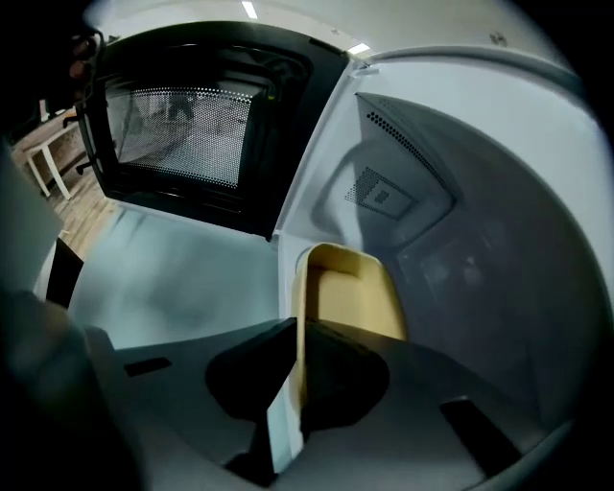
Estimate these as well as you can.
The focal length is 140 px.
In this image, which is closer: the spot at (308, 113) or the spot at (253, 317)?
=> In the comparison between the spot at (308, 113) and the spot at (253, 317), the closer to the camera is the spot at (308, 113).
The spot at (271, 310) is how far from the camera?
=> The spot at (271, 310) lies at roughly 179 mm from the camera.
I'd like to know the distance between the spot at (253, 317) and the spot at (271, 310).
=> distance from the spot at (253, 317) to the spot at (271, 310) is roughly 24 mm
